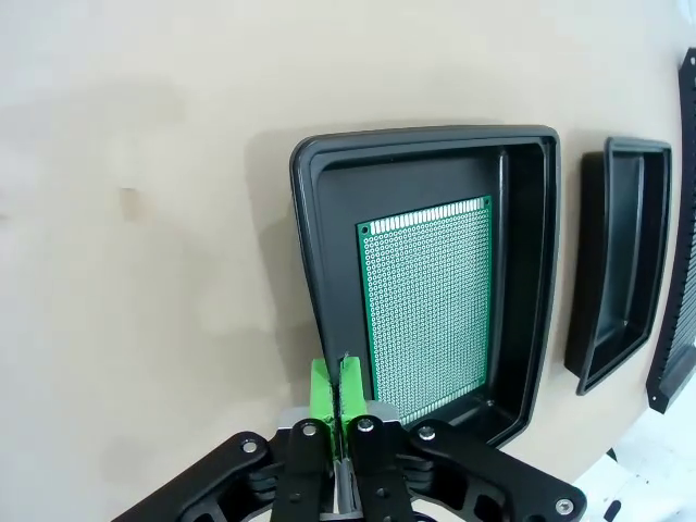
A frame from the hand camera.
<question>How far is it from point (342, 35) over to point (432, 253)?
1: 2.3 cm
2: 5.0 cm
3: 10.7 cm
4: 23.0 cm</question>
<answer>3</answer>
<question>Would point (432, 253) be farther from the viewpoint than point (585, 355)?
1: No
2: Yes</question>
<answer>1</answer>
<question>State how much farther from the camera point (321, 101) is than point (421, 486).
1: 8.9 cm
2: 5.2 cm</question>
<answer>2</answer>
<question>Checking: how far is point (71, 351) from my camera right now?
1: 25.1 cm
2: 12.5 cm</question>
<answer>2</answer>
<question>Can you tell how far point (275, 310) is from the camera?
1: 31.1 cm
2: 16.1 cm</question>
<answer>2</answer>
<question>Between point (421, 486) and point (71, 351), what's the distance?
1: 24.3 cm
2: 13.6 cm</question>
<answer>2</answer>
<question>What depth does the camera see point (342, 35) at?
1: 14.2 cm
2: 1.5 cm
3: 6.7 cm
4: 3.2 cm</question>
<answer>1</answer>
